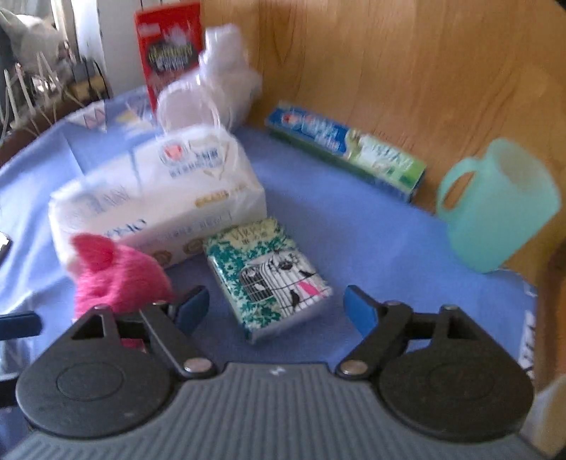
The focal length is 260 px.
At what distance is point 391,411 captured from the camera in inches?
1.62

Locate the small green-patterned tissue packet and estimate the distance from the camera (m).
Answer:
(269, 280), 0.148 m

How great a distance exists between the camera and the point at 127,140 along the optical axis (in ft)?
1.015

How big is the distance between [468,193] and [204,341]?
206 mm

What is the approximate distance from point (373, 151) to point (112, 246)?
0.768 ft

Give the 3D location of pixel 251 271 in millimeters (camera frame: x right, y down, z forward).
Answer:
(-14, 26, 152)

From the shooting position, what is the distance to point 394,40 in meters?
0.191

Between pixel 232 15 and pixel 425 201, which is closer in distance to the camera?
pixel 425 201

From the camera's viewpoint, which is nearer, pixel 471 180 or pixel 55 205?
pixel 55 205

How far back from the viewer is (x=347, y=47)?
0.754 ft

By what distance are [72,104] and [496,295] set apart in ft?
2.558

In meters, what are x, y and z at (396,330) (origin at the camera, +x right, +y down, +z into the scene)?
(0.036, 0.031, 0.069)

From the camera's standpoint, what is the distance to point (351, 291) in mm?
110

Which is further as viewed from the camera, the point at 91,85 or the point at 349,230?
the point at 91,85

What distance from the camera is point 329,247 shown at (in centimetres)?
19.1

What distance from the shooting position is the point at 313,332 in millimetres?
146

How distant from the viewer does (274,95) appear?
1.113 ft

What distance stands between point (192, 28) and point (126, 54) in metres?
0.363
